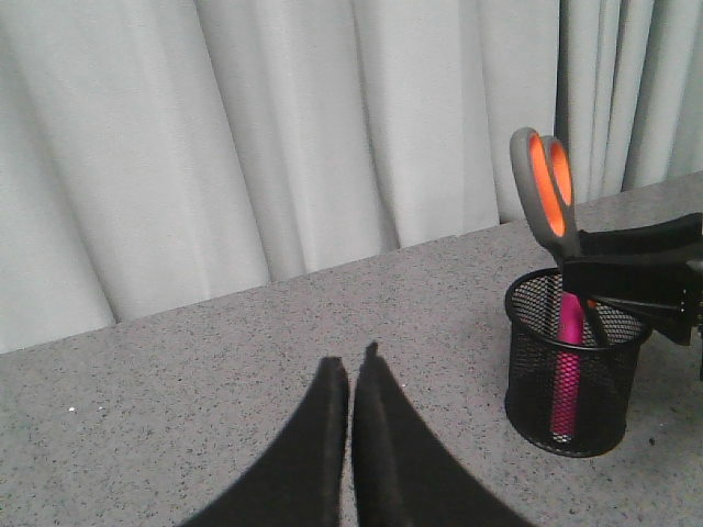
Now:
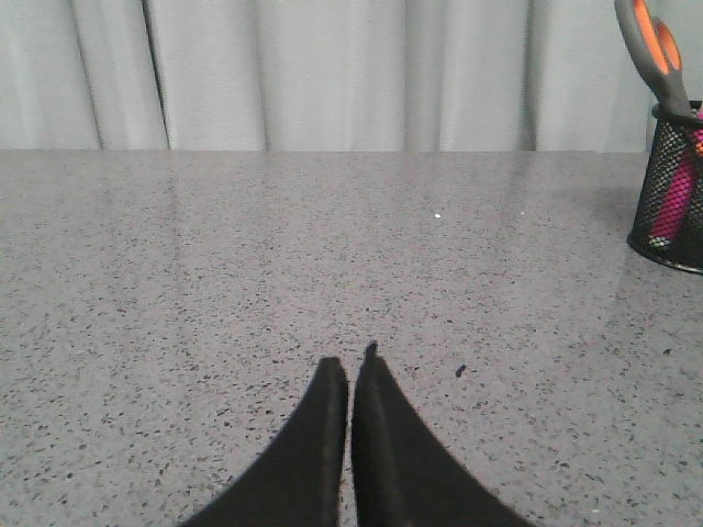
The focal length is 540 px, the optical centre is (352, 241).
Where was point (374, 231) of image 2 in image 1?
hidden
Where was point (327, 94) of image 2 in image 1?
[171, 242]
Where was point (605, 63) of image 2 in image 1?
[449, 155]
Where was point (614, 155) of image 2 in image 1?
[473, 237]
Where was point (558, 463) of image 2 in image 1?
out of view
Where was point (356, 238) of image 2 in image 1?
hidden
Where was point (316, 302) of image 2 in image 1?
out of view
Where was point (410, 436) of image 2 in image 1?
on the gripper
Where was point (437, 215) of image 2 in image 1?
hidden
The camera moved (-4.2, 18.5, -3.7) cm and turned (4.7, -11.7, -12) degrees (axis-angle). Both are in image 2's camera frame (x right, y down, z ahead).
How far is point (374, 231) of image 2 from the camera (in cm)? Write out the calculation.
Match in image 1: hidden, so can't triangulate
Estimated depth ~ 41.2 cm
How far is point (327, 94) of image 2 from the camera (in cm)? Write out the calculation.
Match in image 1: (171, 242)
Lens distortion: small
Corrected for the turn = (171, 242) rotated by (-4.7, 11.7, 12) degrees = (286, 260)
Parallax in y = 260 - 94 = 166 px
Pixels from centre = 260 - 241 = 19 px
Depth = (focal length * move down - pixels from centre * move ahead) / parallax = (540 * 18.5 - 19 * (-3.7)) / 166 = (9990 - (-70.3)) / 166 = 10060.3 / 166 = 60.6 cm
